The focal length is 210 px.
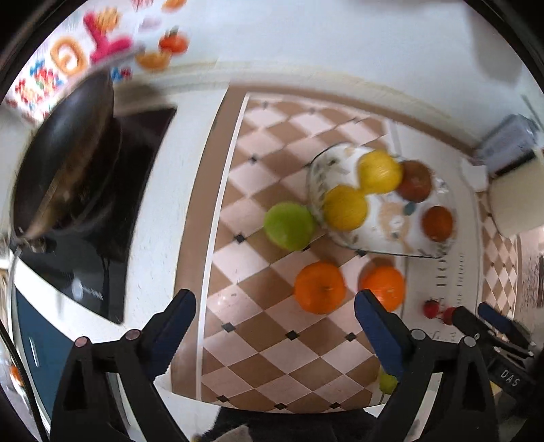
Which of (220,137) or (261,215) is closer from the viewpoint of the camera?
(261,215)

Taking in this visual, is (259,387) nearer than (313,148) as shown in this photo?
Yes

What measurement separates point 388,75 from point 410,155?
0.532ft

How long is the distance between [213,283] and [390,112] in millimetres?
459

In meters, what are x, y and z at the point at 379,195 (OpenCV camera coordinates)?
(0.159, -0.054, 0.284)

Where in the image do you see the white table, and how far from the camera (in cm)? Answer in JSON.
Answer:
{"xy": [163, 217], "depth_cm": 27.7}

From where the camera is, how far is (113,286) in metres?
0.25

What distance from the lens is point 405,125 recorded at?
0.33 metres

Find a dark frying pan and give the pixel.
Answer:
[64, 159]

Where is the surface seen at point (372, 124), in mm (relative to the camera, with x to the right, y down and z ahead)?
(186, -201, 324)

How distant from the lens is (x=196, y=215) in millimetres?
279

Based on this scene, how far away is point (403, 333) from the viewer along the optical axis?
6.5 centimetres

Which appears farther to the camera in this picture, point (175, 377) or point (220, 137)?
point (220, 137)

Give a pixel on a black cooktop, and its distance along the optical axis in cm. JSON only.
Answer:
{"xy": [101, 258], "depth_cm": 25.6}

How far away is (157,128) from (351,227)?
36.6 centimetres

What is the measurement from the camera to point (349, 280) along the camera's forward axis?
26.5 cm

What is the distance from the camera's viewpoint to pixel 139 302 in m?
0.25

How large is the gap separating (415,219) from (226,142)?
32.7cm

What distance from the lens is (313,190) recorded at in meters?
0.27

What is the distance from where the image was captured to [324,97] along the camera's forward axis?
0.33m
